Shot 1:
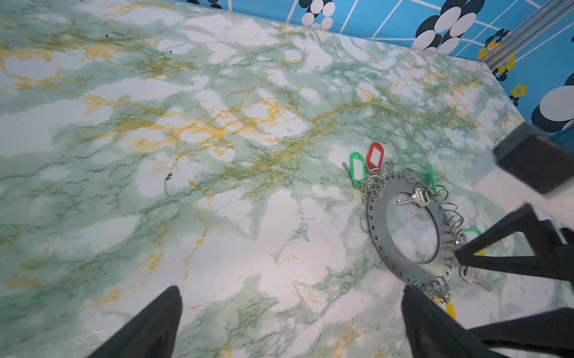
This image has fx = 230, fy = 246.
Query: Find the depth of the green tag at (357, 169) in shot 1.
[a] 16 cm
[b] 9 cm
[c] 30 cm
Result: c
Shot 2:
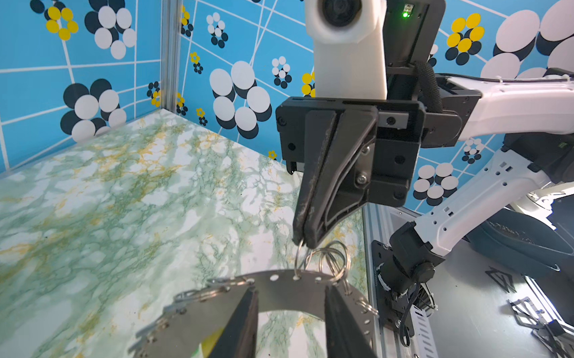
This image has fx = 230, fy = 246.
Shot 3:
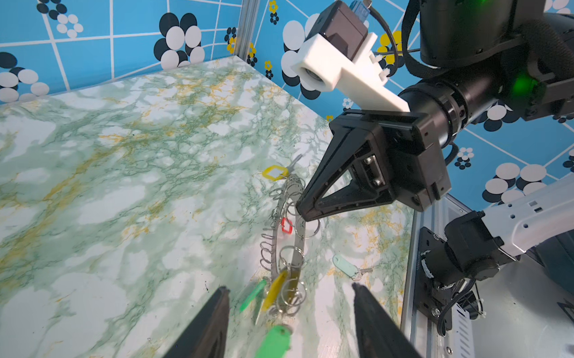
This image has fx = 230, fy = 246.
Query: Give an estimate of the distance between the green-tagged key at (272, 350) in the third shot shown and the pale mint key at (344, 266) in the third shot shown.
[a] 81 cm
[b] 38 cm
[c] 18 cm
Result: c
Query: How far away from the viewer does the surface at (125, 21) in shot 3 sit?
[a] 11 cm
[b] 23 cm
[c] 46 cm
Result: c
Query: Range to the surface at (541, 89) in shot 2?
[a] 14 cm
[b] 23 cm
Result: b
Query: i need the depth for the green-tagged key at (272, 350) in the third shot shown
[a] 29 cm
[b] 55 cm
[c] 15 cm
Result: a
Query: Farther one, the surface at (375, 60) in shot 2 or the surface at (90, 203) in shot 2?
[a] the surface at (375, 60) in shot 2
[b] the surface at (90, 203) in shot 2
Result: b
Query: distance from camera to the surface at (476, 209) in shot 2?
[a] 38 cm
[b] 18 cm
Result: a
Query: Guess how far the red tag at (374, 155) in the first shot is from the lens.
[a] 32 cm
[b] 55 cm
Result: a
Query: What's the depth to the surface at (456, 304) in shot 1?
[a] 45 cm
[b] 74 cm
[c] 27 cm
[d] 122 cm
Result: c
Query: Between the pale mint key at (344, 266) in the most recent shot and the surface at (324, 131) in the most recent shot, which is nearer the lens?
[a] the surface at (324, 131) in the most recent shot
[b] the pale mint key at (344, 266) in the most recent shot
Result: b
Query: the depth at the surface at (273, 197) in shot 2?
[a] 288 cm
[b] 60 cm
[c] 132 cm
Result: b
